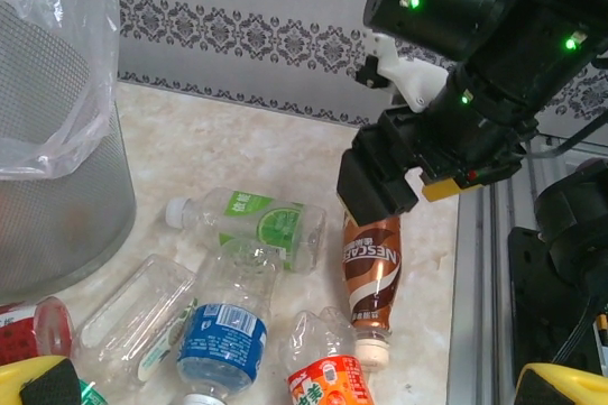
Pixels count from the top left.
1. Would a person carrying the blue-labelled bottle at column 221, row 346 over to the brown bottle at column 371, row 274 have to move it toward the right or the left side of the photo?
right
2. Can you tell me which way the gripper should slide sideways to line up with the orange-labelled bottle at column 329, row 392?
right
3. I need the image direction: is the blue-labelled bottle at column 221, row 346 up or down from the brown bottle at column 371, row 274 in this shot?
down
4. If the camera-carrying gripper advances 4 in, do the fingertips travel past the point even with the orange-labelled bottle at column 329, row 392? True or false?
false
